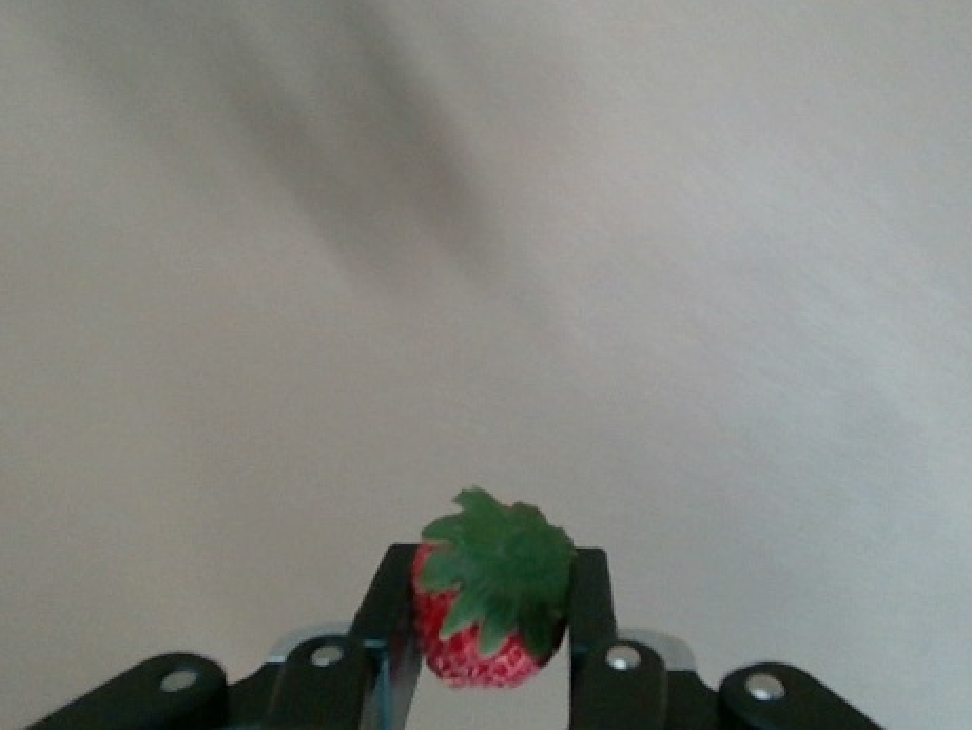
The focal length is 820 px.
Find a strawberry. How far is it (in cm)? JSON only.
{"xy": [490, 562], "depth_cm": 13.8}
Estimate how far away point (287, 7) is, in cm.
22.1
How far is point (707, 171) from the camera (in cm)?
23.5
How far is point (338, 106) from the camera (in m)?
0.23
